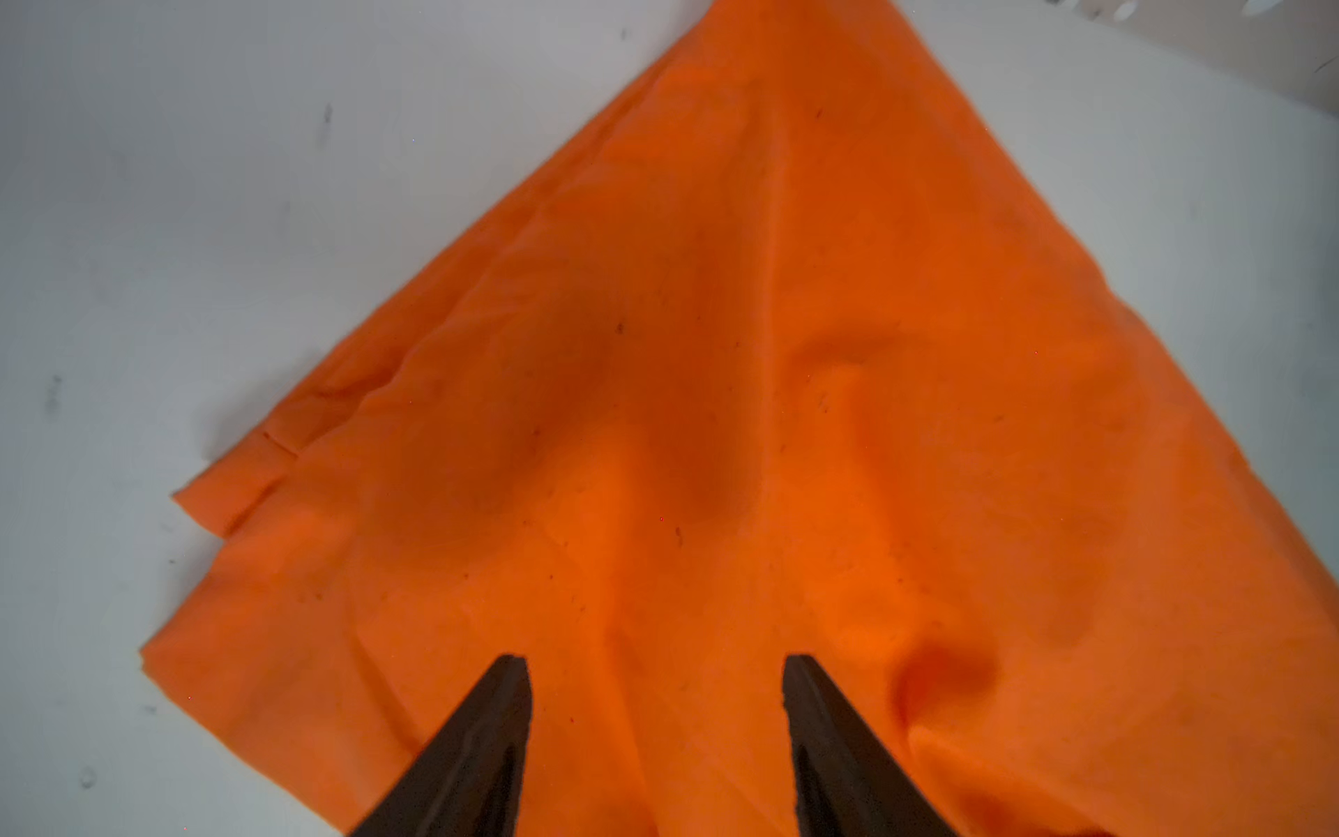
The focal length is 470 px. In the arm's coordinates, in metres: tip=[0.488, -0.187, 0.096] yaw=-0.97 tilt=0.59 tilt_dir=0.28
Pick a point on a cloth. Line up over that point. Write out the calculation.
Cloth: pixel (769, 399)
Where the gripper would land: (624, 586)
Offset right in the picture: about 0.051 m
Offset up in the picture: about 0.060 m
Picture right, in the arm's axes = (cos(yaw), sin(yaw)) = (cos(-0.97), sin(-0.97)) = (0.565, -0.825)
Picture up, in the arm's axes = (-sin(yaw), cos(yaw)) = (0.825, 0.565)
Move = offset right * picture right + offset up * picture up = 0.051 * (0.565, -0.825) + 0.060 * (0.825, 0.565) = (0.078, -0.008) m
Goal = tip + move = (0.488, -0.187) + (0.078, -0.008) = (0.566, -0.195) m
Length of the move = sqrt(0.078^2 + (-0.008)^2) = 0.078 m
Lined up before the move (within 0.02 m)? 0.078 >= 0.02, so no
